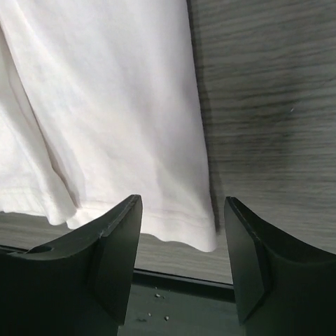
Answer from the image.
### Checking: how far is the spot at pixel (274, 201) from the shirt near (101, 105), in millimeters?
115

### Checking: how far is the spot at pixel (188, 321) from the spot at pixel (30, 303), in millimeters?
218

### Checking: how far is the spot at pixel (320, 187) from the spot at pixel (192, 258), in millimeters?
106

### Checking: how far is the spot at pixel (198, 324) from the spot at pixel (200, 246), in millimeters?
96

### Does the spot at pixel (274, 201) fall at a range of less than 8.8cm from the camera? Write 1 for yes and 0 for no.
0

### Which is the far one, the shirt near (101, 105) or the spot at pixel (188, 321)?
spot at pixel (188, 321)

